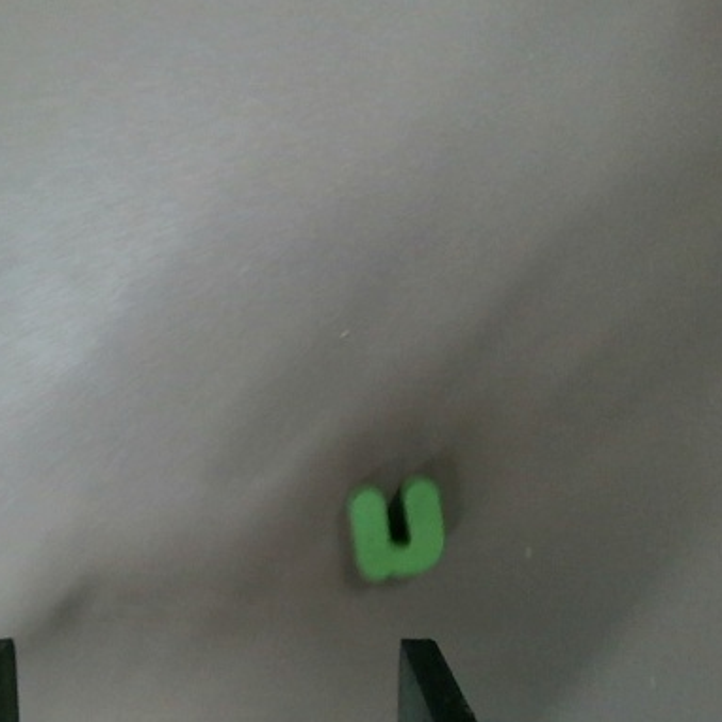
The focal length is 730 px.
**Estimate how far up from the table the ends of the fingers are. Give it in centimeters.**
approximately 3.4 centimeters

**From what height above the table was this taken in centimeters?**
approximately 19.3 centimeters

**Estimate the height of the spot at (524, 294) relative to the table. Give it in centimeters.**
approximately 0.0 centimeters

